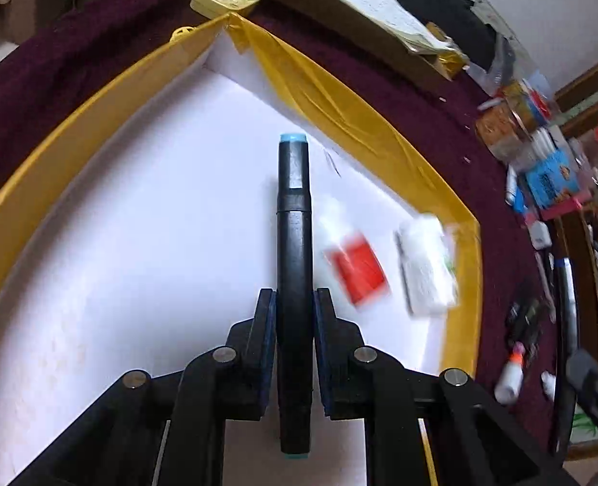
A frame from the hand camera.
The camera depth at the point at (x=502, y=320) is 10.6 inches.
Along the camera's viewing axis, the point at (x=502, y=65) is 39.0 inches out.
The camera's distance to the point at (x=168, y=272) comes out to 4.5 inches.
The point at (x=375, y=147) lies at a distance from the point at (x=502, y=320) of about 9.8 inches.
